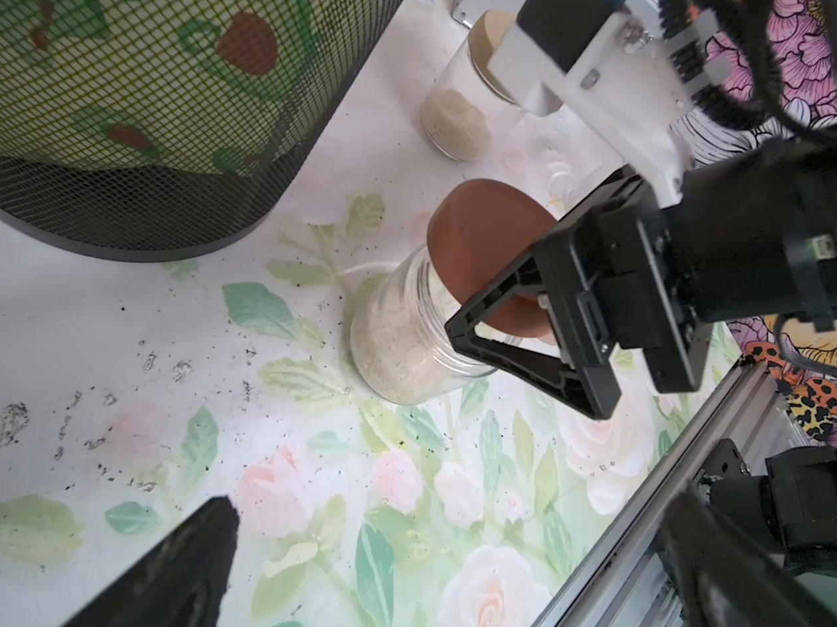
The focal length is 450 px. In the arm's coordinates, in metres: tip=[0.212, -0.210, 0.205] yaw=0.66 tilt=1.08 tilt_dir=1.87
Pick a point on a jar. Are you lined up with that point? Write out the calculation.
Jar: at (470, 112)
Spot straight below the gripper: (259, 528)
Gap right in the image ~ 0.106 m
Gap up in the image ~ 0.310 m
Image right, in the arm's axes = (cos(yaw), sin(yaw)) = (cos(0.66), sin(0.66)) = (0.790, 0.613)
Image up, in the arm's axes = (-sin(yaw), cos(yaw)) = (-0.613, 0.790)
Move = gap right * image right + gap up * image up = 0.106 * (0.790, 0.613) + 0.310 * (-0.613, 0.790) = (-0.106, 0.310) m
New position = tip + move = (0.212, -0.210) + (-0.106, 0.310) = (0.106, 0.100) m
Distance to move = sqrt((-0.106)**2 + 0.310**2) = 0.328 m
Lined up (within 0.02 m)? 0.328 >= 0.02, so no
